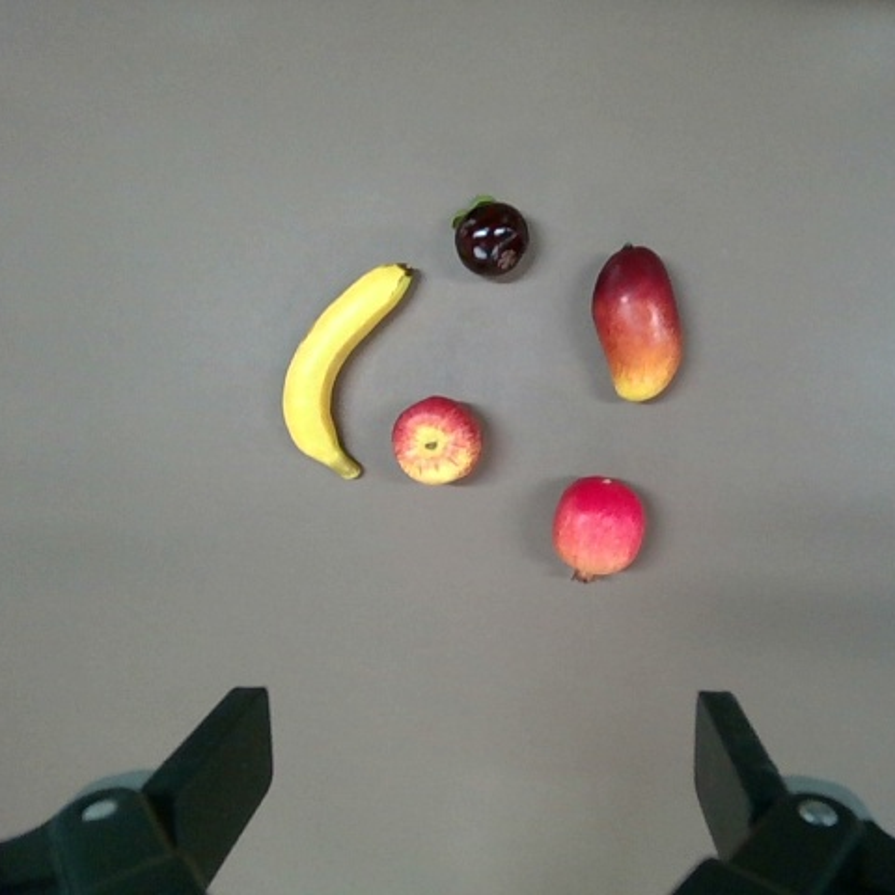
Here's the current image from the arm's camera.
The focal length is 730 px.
How much is the width of the dark purple fruit @ [491, 239]?
1: 11.0 centimetres
2: 6.0 centimetres
3: 1.8 centimetres
4: 3.3 centimetres
2
Depth of the banana from the viewer?
1: 21.4 centimetres
2: 36.3 centimetres
3: 61.5 centimetres
4: 12.6 centimetres
3
What width must the gripper clear to close on the oval red-yellow mango?
1: 6.5 centimetres
2: 14.1 centimetres
1
Does the plain red round fruit @ [599, 526] measure less than 4.1 centimetres from side to side?
1: No
2: Yes
1
What is the depth value of the dark purple fruit @ [491, 239]?
1: 58.0 centimetres
2: 112.4 centimetres
3: 15.4 centimetres
4: 29.9 centimetres
1
what depth is the oval red-yellow mango at
1: 18.3 centimetres
2: 56.1 centimetres
3: 32.1 centimetres
4: 98.2 centimetres
2
Do you know how wide the apple is?
1: 3.5 centimetres
2: 7.2 centimetres
3: 1.7 centimetres
2
